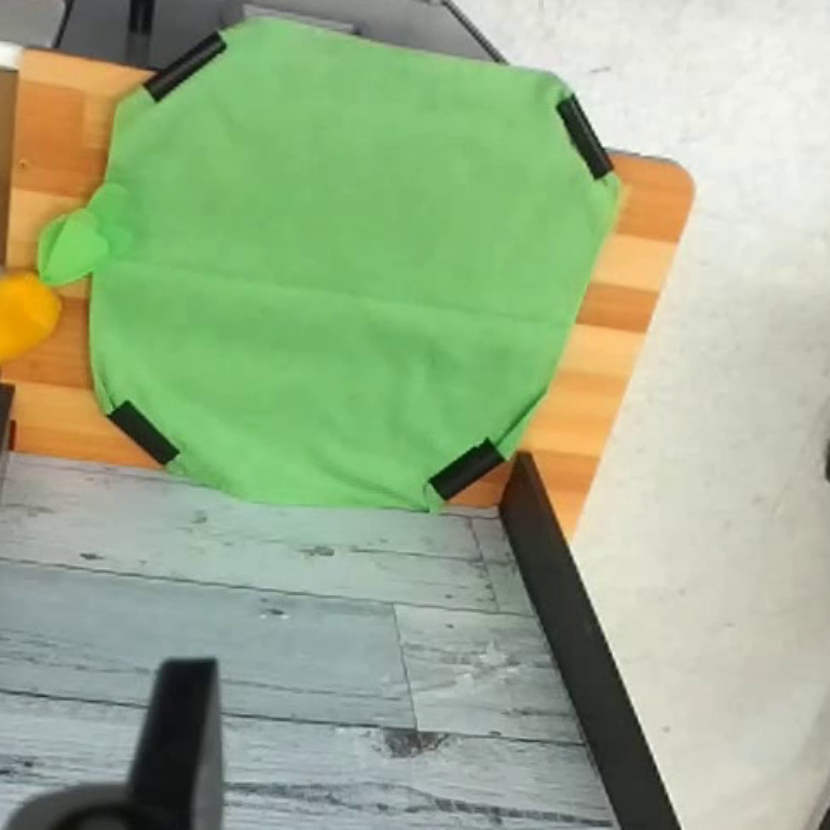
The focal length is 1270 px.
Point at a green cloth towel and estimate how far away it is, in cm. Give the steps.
Pixel: (344, 225)
Edges: (60, 219), (573, 321)
Size in pixels = sqrt((573 - 60)^2 + (321 - 219)^2) = 523 px
Real size: about 31.4 cm
Distance = focal length * real size / size in pixels = 1270 * 31.4 / 523 = 76.2 cm
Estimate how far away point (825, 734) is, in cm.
176.7
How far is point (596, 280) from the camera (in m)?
0.792
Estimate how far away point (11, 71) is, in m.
0.770
